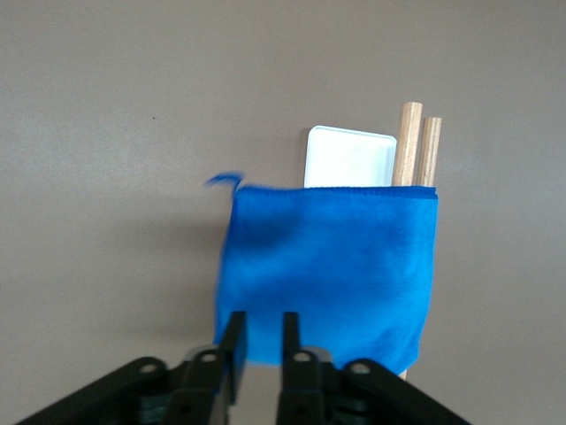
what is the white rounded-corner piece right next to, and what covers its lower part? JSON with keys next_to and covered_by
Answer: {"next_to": "wooden sticks", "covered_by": "blue cloth"}
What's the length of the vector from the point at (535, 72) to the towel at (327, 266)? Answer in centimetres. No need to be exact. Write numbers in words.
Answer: Forty-seven centimetres.
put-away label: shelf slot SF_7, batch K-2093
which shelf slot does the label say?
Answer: The label says shelf slot SF_7.
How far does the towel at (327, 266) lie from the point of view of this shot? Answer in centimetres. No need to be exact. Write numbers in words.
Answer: Seventeen centimetres.
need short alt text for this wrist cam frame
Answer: Blue cloth covering a white item and wooden sticks
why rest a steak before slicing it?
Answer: Resting helps the meat hold on to its juices when you cut it.
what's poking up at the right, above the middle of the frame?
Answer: Those are two light wooden sticks.
